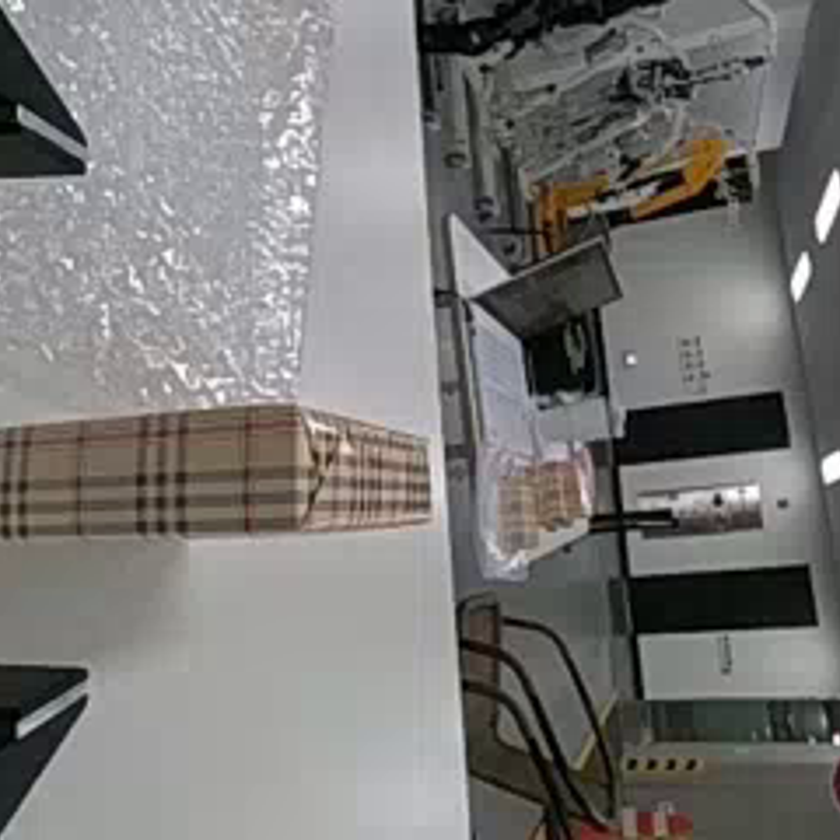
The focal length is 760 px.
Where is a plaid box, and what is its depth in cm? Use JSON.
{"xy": [155, 474], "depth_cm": 19.3}
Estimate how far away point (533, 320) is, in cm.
147.4
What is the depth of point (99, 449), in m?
0.198
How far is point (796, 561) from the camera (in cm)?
621.5
